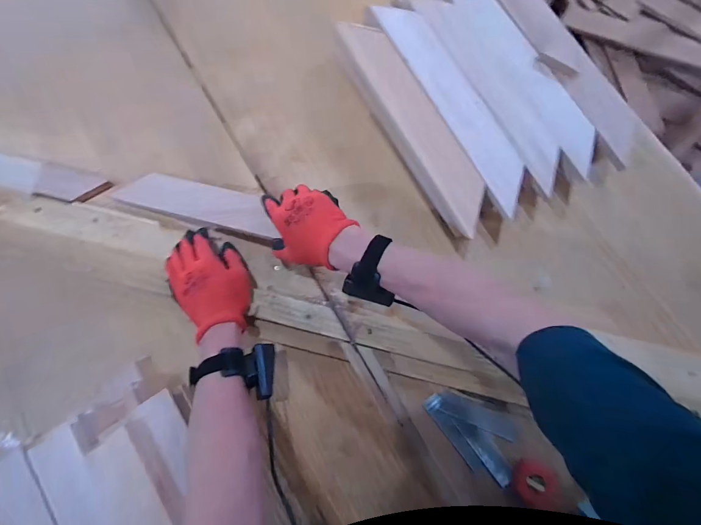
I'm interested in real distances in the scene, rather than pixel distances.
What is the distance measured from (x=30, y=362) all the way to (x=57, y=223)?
221 mm

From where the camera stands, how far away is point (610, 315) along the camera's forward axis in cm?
52.6

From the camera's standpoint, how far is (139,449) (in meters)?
0.430

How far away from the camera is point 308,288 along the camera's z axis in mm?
530

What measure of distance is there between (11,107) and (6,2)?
22.3 centimetres

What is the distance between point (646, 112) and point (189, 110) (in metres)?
1.809

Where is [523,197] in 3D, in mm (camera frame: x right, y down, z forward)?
(284, -107, 555)

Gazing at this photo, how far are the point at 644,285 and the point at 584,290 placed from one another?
9.7 centimetres

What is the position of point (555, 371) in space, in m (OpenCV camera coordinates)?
(0.173, 0.092, 0.286)

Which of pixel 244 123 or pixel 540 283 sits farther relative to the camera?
pixel 244 123

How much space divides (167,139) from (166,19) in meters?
0.277

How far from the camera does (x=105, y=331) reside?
0.513 m

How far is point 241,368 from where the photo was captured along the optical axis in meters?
0.423

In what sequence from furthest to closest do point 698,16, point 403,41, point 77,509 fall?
point 698,16
point 403,41
point 77,509

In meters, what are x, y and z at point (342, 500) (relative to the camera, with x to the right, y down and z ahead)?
(-0.012, 0.346, 0.492)

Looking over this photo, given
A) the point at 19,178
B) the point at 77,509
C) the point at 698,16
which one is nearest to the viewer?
the point at 77,509

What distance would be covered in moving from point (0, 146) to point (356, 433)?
2.620 ft

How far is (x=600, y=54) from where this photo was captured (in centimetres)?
140.3

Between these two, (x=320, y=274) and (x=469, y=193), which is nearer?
(x=469, y=193)

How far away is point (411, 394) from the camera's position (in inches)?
20.05

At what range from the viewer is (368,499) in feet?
1.621

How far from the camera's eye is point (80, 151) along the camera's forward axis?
60.4cm

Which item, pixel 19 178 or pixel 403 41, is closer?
pixel 403 41
